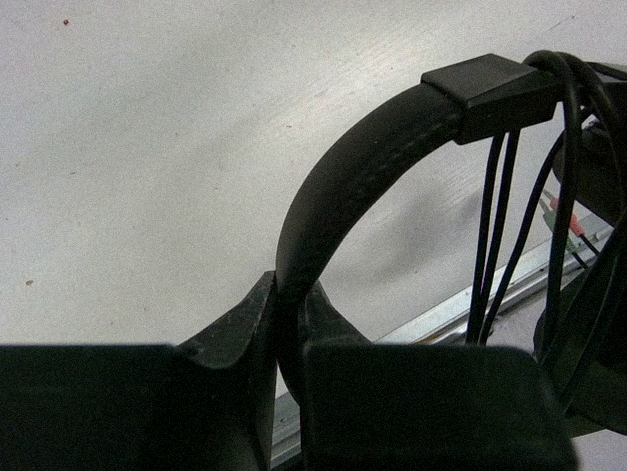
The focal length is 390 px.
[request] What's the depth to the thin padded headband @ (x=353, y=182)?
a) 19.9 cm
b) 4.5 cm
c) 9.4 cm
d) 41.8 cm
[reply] c) 9.4 cm
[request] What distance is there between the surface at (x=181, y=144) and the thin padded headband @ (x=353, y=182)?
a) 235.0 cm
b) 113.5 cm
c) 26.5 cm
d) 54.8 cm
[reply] c) 26.5 cm
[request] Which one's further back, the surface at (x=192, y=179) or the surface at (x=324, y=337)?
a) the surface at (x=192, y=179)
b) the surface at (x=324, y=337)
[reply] a) the surface at (x=192, y=179)
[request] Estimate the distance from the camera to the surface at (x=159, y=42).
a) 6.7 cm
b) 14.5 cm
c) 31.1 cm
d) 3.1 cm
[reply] c) 31.1 cm
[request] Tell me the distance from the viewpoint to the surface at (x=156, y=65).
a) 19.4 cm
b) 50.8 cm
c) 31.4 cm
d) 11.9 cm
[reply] c) 31.4 cm
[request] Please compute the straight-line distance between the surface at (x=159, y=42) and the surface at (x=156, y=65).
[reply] 1.8 cm
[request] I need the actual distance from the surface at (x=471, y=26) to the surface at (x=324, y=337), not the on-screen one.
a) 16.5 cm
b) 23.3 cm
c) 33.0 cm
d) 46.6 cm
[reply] c) 33.0 cm
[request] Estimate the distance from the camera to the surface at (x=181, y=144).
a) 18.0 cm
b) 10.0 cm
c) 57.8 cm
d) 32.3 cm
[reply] d) 32.3 cm
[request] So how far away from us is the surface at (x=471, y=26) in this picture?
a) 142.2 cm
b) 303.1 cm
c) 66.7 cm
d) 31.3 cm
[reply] d) 31.3 cm
